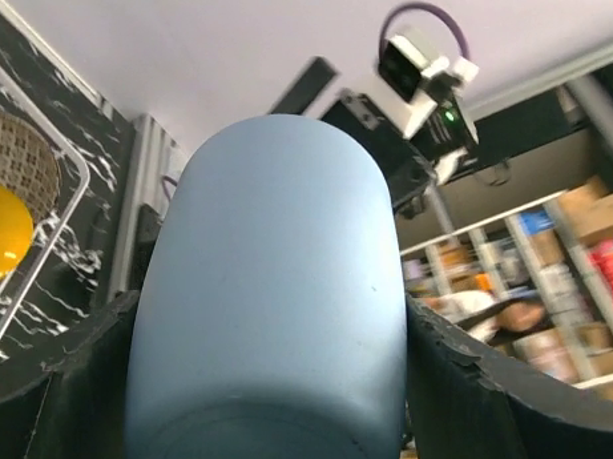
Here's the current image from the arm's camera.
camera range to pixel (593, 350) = 390.8 cm
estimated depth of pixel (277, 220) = 11.6 cm
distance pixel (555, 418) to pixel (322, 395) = 3.7 cm
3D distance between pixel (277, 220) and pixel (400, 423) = 4.9 cm
